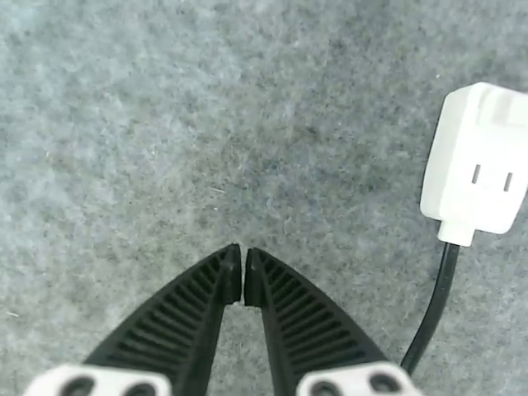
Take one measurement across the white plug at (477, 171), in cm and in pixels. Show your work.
Physical span ~ 5.6 cm
Endpoints: (459, 244), (500, 88)
Apparent span = sqrt((500 - 459)**2 + (244 - 88)**2) = 161 px
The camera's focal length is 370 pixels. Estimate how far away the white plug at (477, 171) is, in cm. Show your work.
Distance = focal length * physical span / apparent span = 370 * 5.6 / 161 = 12.9 cm
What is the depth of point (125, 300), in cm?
14.3
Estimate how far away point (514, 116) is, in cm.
11.4
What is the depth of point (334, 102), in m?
0.143
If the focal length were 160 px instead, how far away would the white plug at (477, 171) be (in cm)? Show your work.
Distance = focal length * physical span / apparent span = 160 * 5.6 / 161 = 5.6 cm
